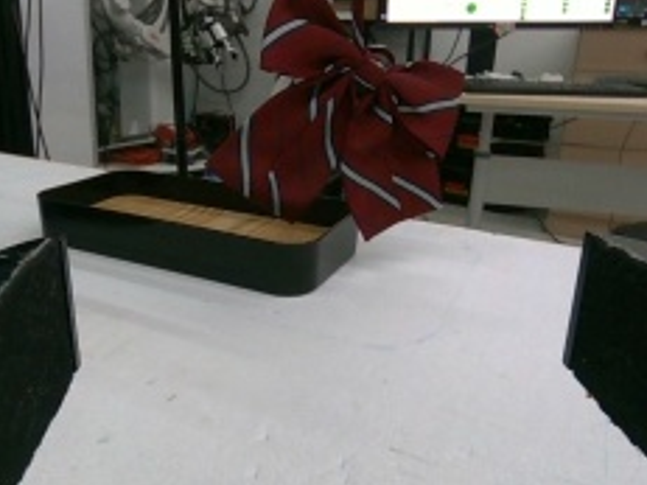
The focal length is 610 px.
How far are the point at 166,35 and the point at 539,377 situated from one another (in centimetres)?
284.8

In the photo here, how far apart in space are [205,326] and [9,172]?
14.99 inches

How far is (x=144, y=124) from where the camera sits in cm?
307.3

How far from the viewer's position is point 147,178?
45.5 cm

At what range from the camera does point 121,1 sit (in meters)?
2.648

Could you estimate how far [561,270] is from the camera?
1.262 feet

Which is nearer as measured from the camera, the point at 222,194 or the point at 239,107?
the point at 222,194

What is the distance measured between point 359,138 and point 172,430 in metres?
0.194

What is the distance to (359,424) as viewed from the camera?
225mm

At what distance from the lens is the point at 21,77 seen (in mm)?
1376

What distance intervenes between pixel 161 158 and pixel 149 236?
104.35 inches

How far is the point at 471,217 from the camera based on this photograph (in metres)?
1.950

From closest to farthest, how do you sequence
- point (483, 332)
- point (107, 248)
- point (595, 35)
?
point (483, 332) < point (107, 248) < point (595, 35)

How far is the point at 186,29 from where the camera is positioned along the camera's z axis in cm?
293.1

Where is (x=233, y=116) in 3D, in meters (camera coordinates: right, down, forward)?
(-0.519, -0.721, 3.452)

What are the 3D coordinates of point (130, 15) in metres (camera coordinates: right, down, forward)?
(-0.879, -1.032, 2.681)

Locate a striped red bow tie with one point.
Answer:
(337, 119)

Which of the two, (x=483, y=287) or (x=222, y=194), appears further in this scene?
(x=222, y=194)
